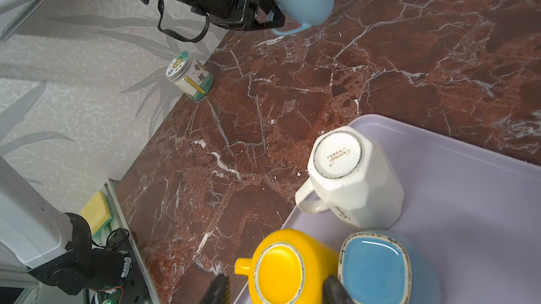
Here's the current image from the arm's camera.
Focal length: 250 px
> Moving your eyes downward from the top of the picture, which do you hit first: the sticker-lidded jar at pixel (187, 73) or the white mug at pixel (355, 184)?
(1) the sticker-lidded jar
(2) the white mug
1
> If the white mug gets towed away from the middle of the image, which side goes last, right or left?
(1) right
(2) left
2
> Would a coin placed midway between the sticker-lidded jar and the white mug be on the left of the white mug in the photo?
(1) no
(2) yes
2
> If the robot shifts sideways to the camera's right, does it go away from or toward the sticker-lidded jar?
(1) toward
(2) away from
2
